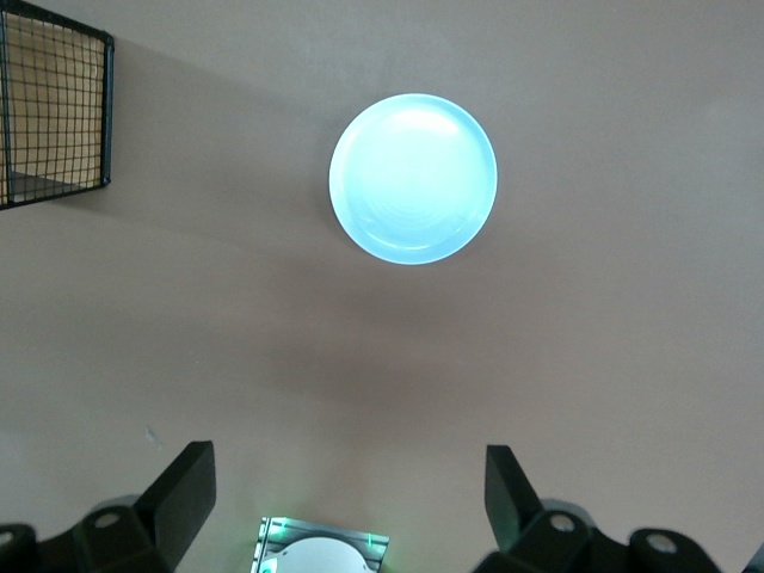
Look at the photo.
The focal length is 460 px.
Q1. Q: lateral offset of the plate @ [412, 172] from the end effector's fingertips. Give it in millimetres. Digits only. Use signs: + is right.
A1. 45

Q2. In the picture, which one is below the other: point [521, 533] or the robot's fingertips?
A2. point [521, 533]

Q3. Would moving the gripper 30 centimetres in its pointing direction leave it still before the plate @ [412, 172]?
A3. yes

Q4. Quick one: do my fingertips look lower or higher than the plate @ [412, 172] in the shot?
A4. lower

